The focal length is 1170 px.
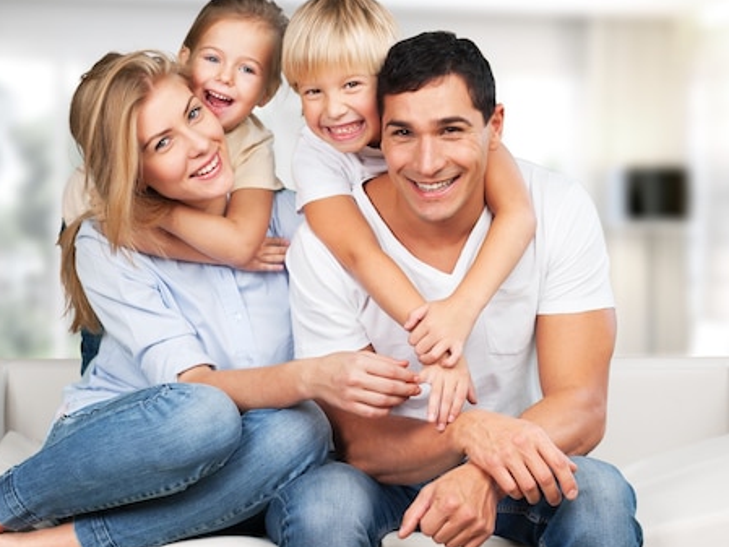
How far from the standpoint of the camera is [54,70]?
7.00 meters

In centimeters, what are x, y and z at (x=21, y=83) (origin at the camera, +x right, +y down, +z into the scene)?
(-206, -114, 700)

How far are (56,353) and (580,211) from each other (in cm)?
561

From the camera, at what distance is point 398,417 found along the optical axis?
186 centimetres

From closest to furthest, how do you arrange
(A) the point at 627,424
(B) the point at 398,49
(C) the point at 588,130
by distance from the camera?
(B) the point at 398,49, (A) the point at 627,424, (C) the point at 588,130

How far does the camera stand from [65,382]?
2.47 m

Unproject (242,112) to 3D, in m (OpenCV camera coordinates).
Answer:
(-0.22, -0.29, 2.13)

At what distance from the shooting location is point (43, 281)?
699 cm

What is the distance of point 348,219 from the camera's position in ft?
6.26

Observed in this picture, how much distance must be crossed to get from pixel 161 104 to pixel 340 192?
0.34m

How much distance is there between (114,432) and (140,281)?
1.08 ft

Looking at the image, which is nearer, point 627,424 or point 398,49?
point 398,49

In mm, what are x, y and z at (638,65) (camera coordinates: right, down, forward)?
(1826, -1383, 7787)

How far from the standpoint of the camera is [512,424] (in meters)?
1.68

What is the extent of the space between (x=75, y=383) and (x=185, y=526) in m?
0.42

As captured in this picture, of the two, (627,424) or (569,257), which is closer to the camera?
(569,257)

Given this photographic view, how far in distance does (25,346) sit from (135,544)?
5512mm

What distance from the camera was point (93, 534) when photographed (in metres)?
1.80

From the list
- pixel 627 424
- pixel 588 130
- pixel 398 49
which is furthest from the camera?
pixel 588 130

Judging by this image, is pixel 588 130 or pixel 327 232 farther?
pixel 588 130

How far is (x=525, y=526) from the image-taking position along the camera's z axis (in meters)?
1.80

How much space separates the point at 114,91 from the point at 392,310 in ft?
2.00

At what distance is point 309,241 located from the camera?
195 cm
